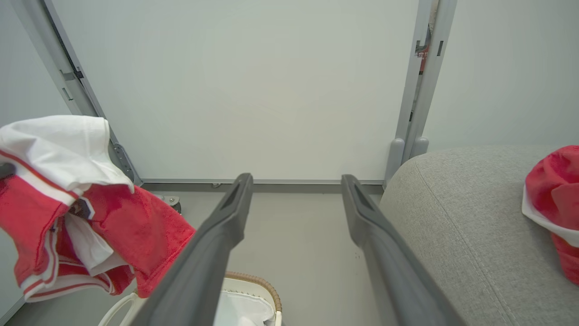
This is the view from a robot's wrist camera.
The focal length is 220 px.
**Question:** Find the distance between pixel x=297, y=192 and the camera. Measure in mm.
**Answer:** About 858mm.

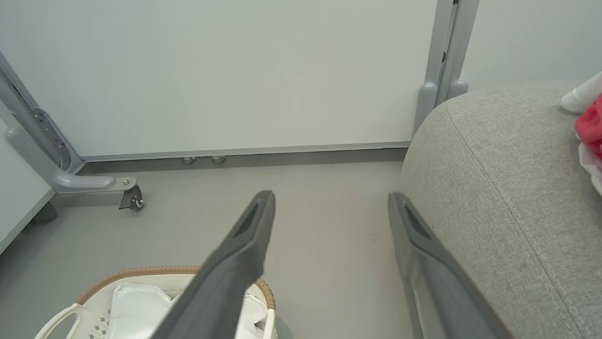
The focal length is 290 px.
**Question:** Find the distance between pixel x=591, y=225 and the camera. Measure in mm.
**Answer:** About 188mm.

